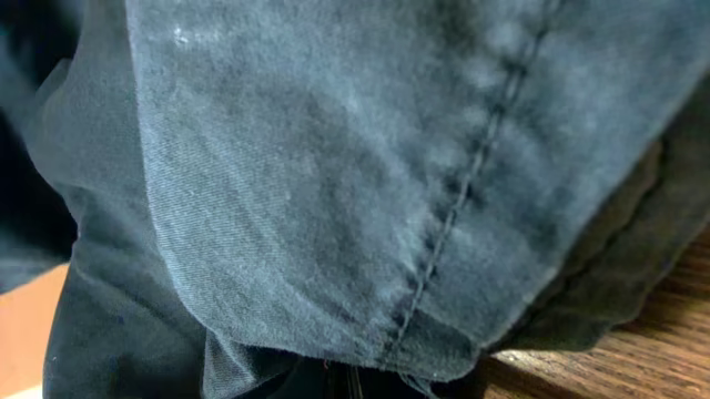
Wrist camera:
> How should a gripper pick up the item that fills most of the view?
Pinch a folded edge and lift gently
> Between point 247,123 and point 46,94, which is at greater depth?
point 46,94
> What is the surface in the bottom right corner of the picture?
A brown wood-grain surface
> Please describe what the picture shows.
The picture shows a close view of folded, dark grey-blue fabric with a stitched seam, with a brown wood-grain surface visible at the lower right.
> Looking at this photo, what's the depth of point 456,141? Measure in cm. Leave out the unit.
6.2
> Compute the depth of point 151,45 in camera coordinates. Measure in cm. Leave out the unit.
7.6
> distance from camera to the point near 366,166? Measure in cm. Leave out the unit.
6.8
